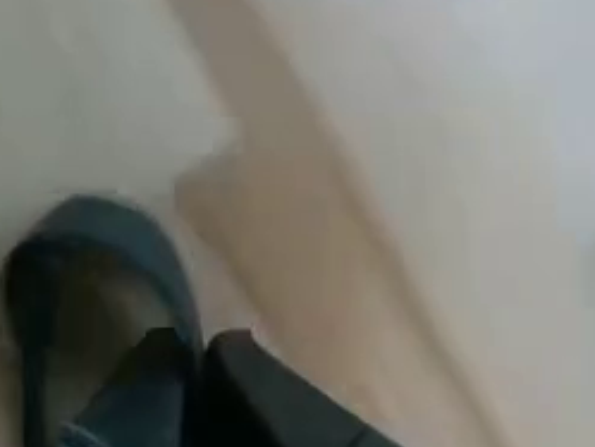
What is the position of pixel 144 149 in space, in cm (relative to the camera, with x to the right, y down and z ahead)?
(-2.1, -1.0, 10.5)

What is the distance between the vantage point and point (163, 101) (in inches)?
4.12

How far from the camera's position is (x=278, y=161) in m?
0.113

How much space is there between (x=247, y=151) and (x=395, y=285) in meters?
0.032

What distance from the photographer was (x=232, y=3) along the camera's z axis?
0.350 ft

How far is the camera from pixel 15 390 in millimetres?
102

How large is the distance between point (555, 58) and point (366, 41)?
31mm

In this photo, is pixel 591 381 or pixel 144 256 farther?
pixel 591 381

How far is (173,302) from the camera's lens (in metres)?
0.106

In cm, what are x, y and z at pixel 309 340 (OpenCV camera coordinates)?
(0.1, 1.8, 11.9)

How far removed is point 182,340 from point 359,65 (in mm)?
47

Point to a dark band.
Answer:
(101, 302)

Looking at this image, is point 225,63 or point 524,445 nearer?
point 225,63

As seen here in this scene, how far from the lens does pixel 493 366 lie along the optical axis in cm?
13.3

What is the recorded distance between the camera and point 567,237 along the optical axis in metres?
0.135

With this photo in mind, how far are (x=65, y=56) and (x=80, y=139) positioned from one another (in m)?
0.011

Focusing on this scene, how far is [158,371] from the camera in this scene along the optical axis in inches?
3.43

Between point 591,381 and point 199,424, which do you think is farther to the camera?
point 591,381
